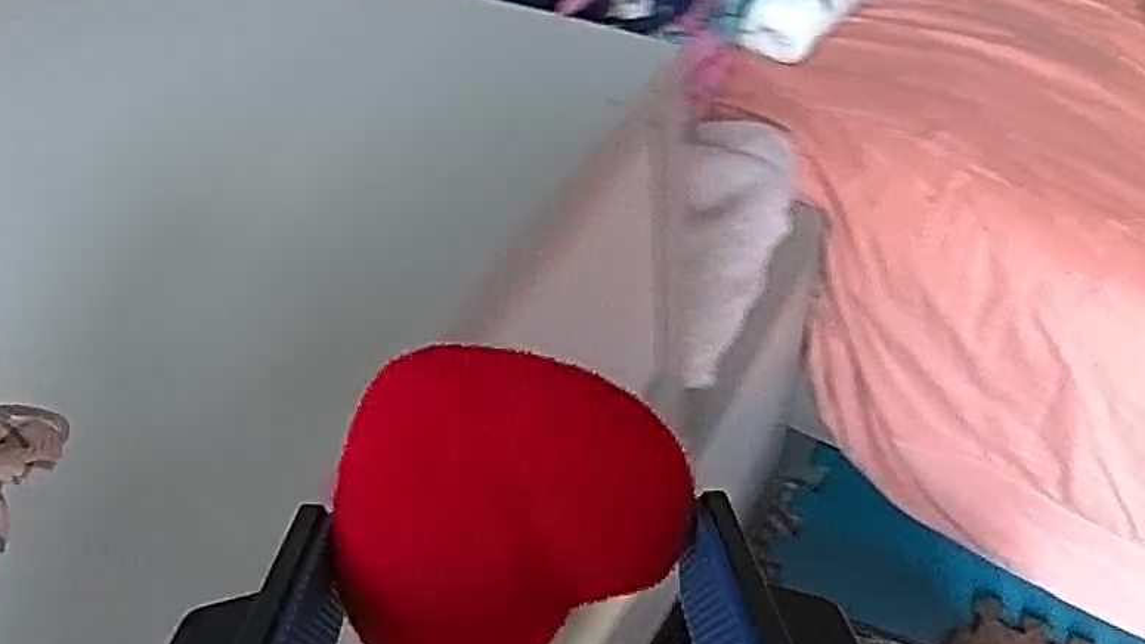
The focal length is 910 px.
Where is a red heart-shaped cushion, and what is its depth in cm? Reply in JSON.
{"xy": [503, 486], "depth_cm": 11.0}
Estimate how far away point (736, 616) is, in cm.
9.3
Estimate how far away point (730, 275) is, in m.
0.614
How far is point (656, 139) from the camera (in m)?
0.322
